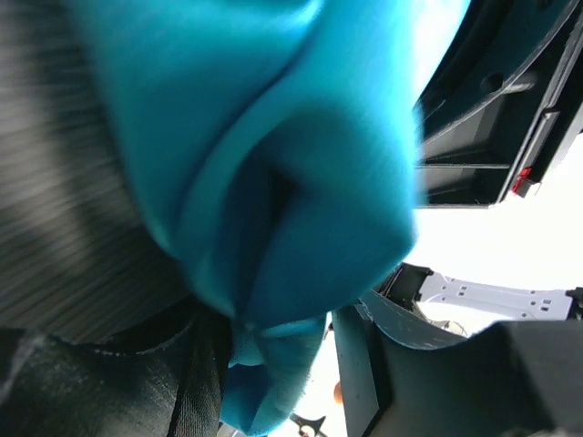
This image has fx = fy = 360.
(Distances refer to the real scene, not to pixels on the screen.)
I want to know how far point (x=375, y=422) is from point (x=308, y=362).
roughly 4.1 centimeters
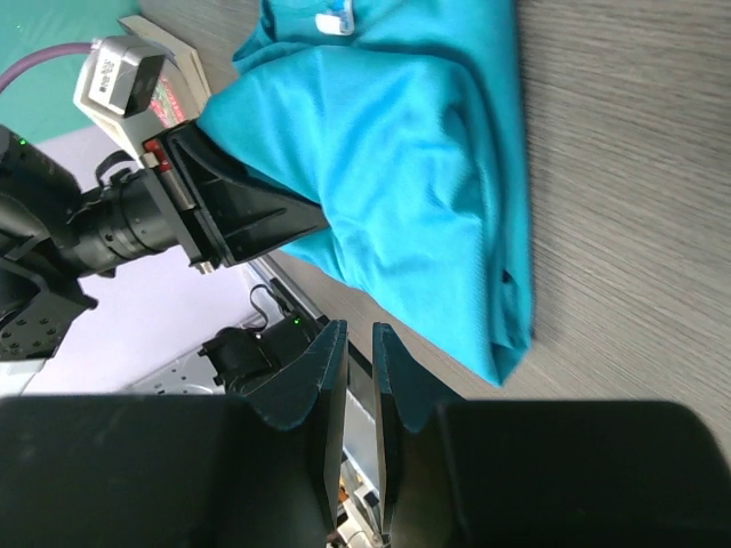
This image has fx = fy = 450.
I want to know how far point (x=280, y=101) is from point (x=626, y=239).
roughly 20.0 centimeters
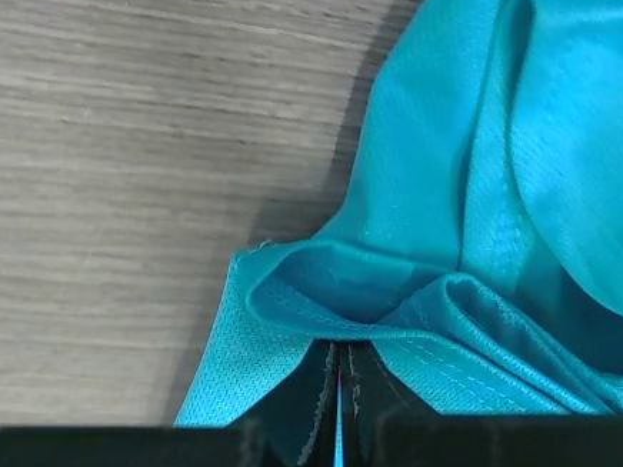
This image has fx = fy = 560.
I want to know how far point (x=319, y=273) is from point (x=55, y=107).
roughly 7.1 centimeters
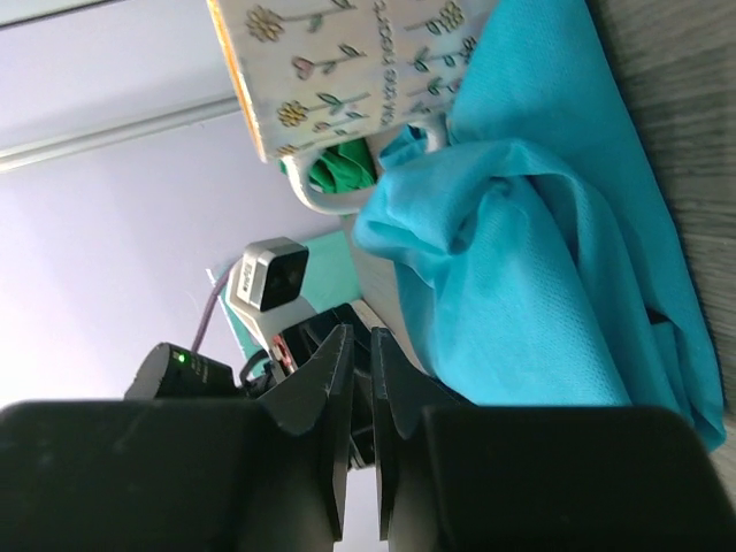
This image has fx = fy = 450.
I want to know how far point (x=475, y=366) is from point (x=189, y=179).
roughly 69.4 centimeters
